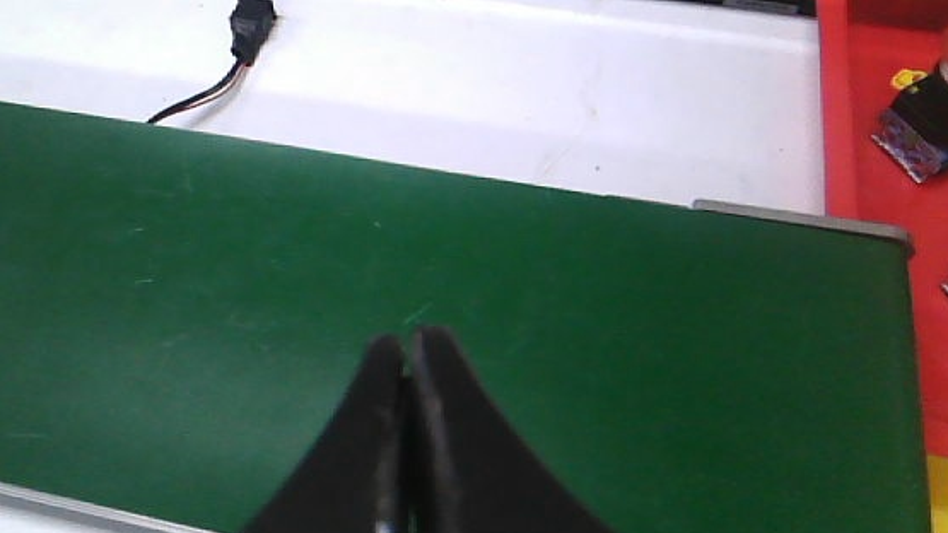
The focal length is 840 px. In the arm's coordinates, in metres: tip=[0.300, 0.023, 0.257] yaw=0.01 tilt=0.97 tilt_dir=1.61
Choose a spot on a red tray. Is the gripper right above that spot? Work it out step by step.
Red tray: pixel (883, 5)
Going straight down, the gripper lands: below the picture
Error right in the picture ≈ 0.232 m
Error up in the picture ≈ 0.276 m
Picture right, in the arm's axes = (cos(yaw), sin(yaw)) = (cos(0.01), sin(0.01)) = (1.000, 0.010)
Picture up, in the arm's axes = (-sin(yaw), cos(yaw)) = (-0.010, 1.000)
Move = error right × picture right + error up × picture up = 0.232 × (1.000, 0.010) + 0.276 × (-0.010, 1.000) = (0.229, 0.278) m
Goal = tip + move = (0.300, 0.023) + (0.229, 0.278) = (0.529, 0.301) m
Length of the move = √(0.229² + 0.278²) = 0.360 m
Lined up (within 0.02 m)? 0.360 ≥ 0.02, so no
